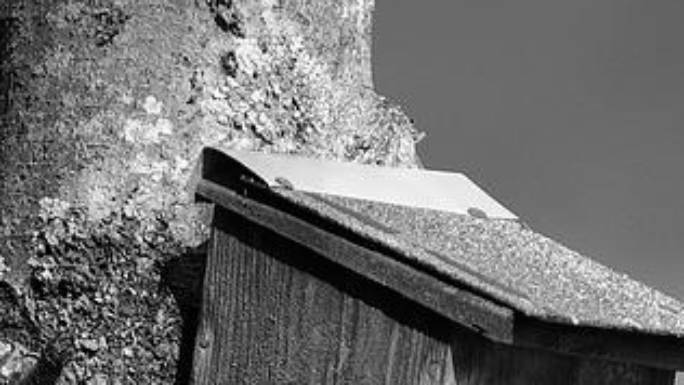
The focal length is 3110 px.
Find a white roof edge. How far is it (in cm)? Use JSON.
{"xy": [360, 180], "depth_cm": 132.7}
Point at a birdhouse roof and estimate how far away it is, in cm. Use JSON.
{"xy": [466, 258], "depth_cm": 130.2}
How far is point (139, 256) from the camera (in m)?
1.290
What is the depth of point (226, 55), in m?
1.302
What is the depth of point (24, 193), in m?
1.296
